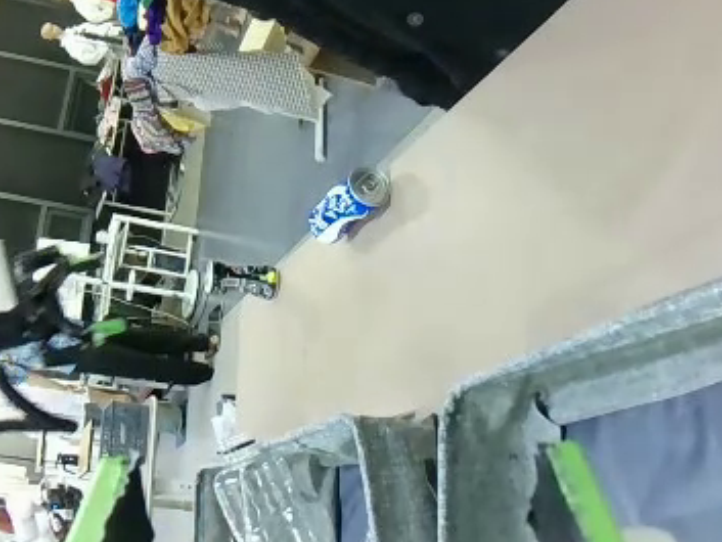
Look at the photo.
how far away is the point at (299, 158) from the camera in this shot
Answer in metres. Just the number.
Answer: 3.85
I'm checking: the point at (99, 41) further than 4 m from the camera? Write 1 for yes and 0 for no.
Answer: 1
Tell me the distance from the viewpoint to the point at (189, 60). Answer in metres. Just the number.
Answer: 2.65
